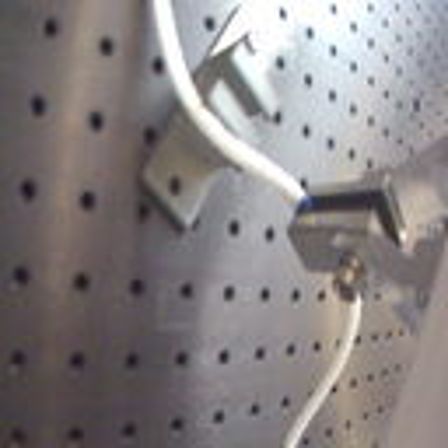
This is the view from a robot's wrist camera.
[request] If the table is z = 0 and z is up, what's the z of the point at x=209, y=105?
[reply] 1.0 in.
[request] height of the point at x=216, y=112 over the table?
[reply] 1.0 in.
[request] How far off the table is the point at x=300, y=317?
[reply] 0.0 in.
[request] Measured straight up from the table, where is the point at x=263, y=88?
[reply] 1.1 in.
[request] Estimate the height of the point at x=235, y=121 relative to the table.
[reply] 1.1 in.
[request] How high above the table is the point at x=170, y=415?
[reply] 0.0 in.
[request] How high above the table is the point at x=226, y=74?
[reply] 0.8 in.
